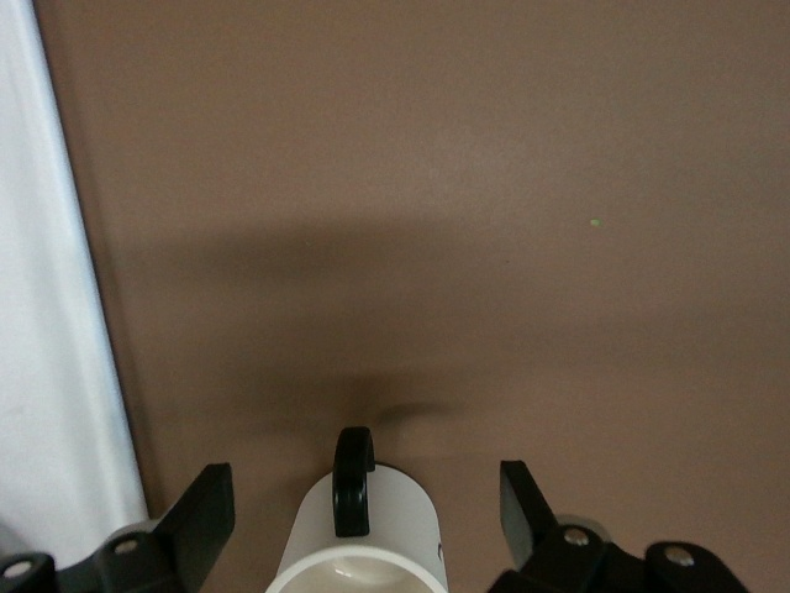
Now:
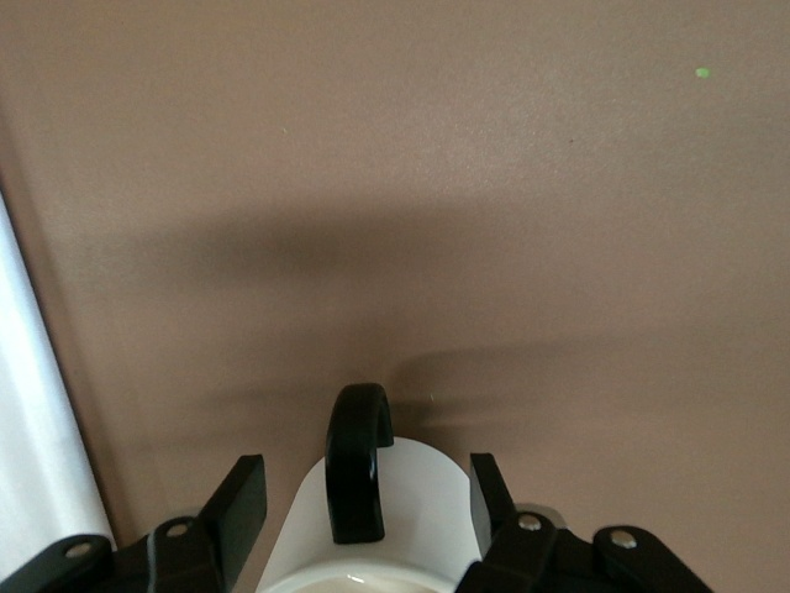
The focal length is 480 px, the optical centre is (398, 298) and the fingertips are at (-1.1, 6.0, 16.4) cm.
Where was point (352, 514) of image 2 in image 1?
[349, 516]
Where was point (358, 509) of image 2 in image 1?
[354, 513]
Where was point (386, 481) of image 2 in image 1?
[372, 493]
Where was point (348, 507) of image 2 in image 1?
[347, 511]
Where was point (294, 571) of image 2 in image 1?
[307, 553]
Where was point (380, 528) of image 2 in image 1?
[367, 526]
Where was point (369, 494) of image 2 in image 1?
[362, 503]
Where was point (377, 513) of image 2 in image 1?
[365, 516]
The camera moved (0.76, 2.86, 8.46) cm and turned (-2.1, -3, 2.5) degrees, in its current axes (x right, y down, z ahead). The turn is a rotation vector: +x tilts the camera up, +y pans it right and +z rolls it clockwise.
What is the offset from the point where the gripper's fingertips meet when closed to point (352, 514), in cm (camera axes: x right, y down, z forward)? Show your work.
In image 1: (349, 516)
Lens distortion: small
Corrected for the turn = (349, 516) rotated by (2.1, 3, -2.5) degrees = (384, 496)
Parallax in x = 384 - 352 = 32 px
Pixels from centre = 384 - 398 = -14 px
Depth = (focal length · move right - pixels from centre · move ahead) / parallax = (480 · 0.76 - (-14) · 8.46) / 32 = (364.8 - (-118.44)) / 32 = 483.24 / 32 = 15.1 cm
Right of the camera = (x - centre x) · depth / focal length = (352 - 398) · 15.1 / 480 = -1.4 cm
Down from the camera = (y - centre y) · depth / focal length = (514 - 298) · 15.1 / 480 = 6.8 cm
Offset = (right, down, depth) - fingertips = (-1.4, 6.8, 15.1) - (-1.1, 6.0, 16.4) = (-0.3, 0.8, -1.3) cm
Is that point where the fingertips would close? yes
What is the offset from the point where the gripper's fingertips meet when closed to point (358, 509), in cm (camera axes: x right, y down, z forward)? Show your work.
In image 1: (354, 513)
Lens distortion: small
Corrected for the turn = (354, 513) rotated by (2.1, 3, -2.5) degrees = (389, 493)
Parallax in x = 389 - 358 = 31 px
Pixels from centre = 389 - 398 = -9 px
Depth = (focal length · move right - pixels from centre · move ahead) / parallax = (480 · 0.76 - (-9) · 8.46) / 31 = (364.8 - (-76.14)) / 31 = 440.94 / 31 = 14.2 cm
Right of the camera = (x - centre x) · depth / focal length = (358 - 398) · 14.2 / 480 = -1.2 cm
Down from the camera = (y - centre y) · depth / focal length = (509 - 298) · 14.2 / 480 = 6.2 cm
Offset = (right, down, depth) - fingertips = (-1.2, 6.2, 14.2) - (-1.1, 6.0, 16.4) = (-0.1, 0.2, -2.2) cm
Is that point where the fingertips would close? yes
